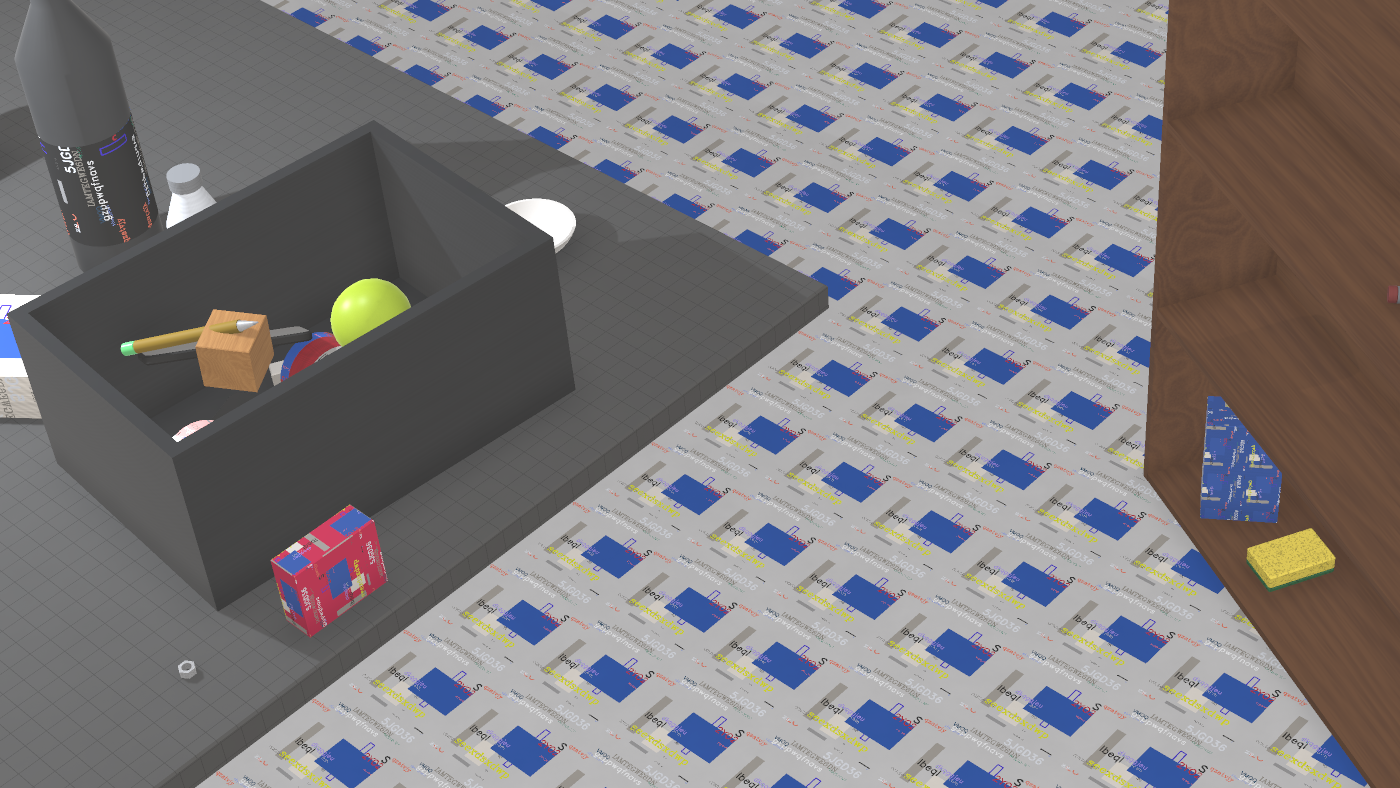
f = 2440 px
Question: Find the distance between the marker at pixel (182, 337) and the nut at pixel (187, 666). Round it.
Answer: 1 ft

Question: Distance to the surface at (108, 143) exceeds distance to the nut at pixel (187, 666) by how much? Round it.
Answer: 1 ft

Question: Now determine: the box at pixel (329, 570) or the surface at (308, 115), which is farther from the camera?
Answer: The surface at (308, 115)

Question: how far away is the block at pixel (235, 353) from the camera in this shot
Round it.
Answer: 7 ft

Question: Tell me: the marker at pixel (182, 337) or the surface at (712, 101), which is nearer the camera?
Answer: The marker at pixel (182, 337)

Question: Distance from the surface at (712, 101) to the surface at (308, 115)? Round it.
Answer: 5 ft

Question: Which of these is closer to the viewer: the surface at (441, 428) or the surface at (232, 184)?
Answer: The surface at (441, 428)

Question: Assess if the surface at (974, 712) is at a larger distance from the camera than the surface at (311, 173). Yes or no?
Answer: Yes

